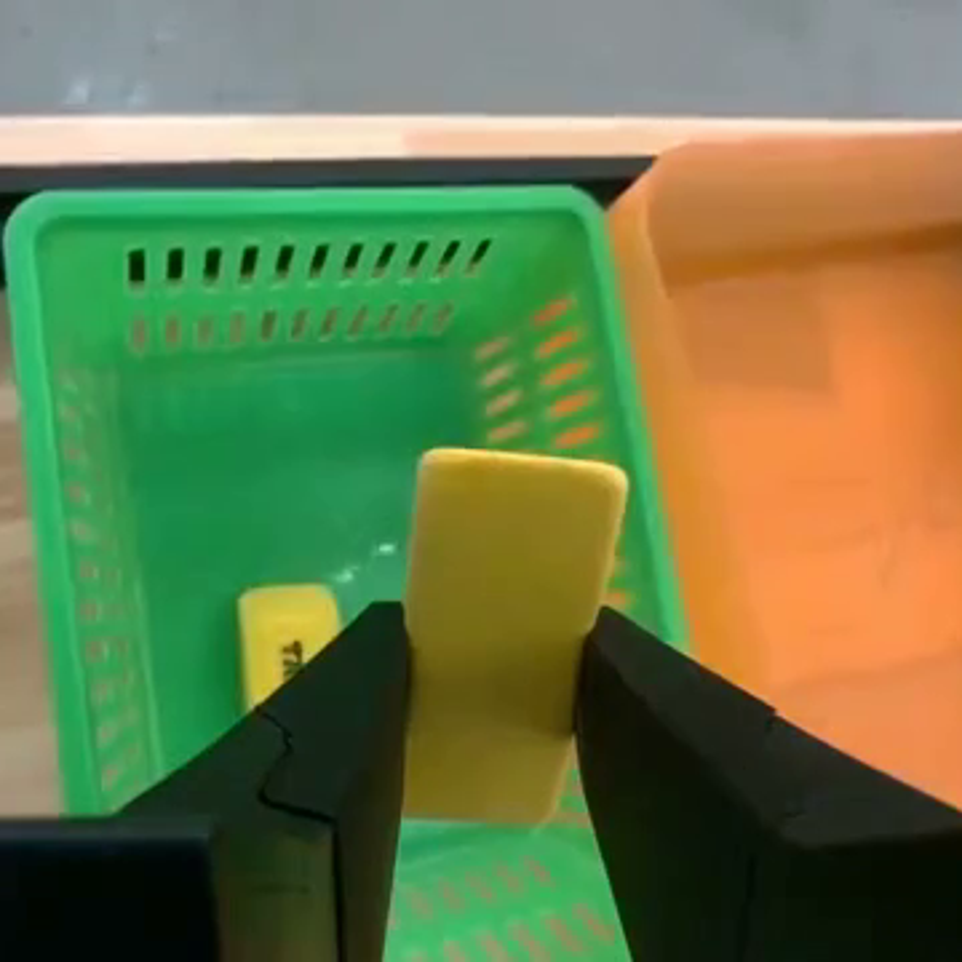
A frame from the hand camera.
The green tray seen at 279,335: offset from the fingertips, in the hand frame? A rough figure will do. left 4 centimeters; up 2 centimeters; forward 10 centimeters
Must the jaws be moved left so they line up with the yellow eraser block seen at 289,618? yes
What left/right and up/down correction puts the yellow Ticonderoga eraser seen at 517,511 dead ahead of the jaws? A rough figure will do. right 0 centimeters; up 2 centimeters
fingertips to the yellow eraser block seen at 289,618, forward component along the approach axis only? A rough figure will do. about 7 centimeters
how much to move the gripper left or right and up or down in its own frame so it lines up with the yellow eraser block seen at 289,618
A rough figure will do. left 4 centimeters; down 4 centimeters
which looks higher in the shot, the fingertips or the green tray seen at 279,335 the green tray seen at 279,335
